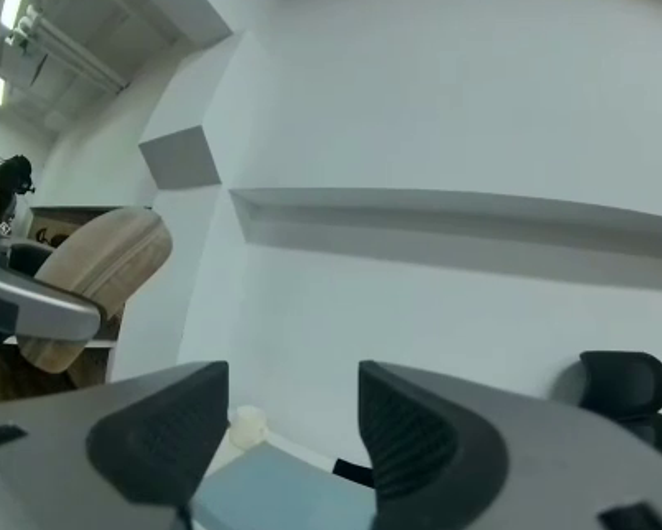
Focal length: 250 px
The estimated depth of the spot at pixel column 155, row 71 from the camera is 1.49 metres.
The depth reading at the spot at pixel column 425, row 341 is 0.68 metres.
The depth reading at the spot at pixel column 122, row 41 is 1.39 metres.
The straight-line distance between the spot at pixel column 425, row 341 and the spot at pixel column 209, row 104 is 0.97 metres.
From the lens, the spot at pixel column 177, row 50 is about 1.45 metres away.
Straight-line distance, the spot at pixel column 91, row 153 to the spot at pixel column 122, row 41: 1.29 metres.
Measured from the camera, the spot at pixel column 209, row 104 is 0.64 metres away.
